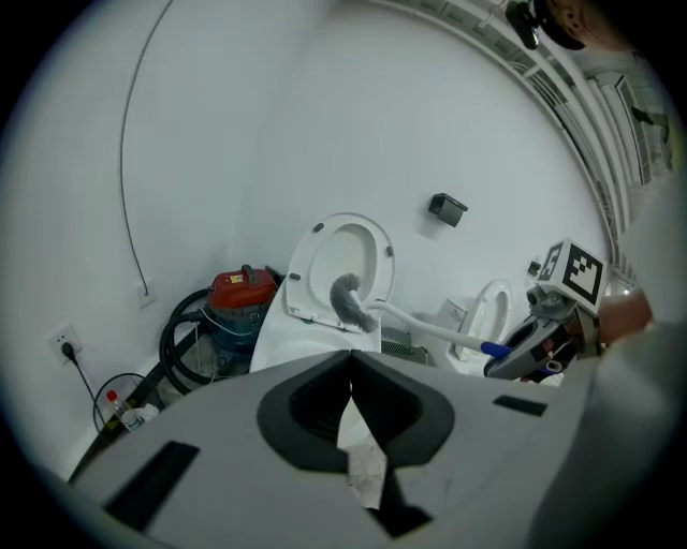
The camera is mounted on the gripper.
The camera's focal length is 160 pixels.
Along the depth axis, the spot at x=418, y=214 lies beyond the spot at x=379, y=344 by 28.1 cm.
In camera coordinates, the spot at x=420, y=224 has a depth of 85.8 cm.
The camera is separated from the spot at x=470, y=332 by 62.4 cm.
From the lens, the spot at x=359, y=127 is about 68.0 cm away.
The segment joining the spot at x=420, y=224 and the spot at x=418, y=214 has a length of 5.6 cm.
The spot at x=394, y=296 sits 99.4 cm from the camera.
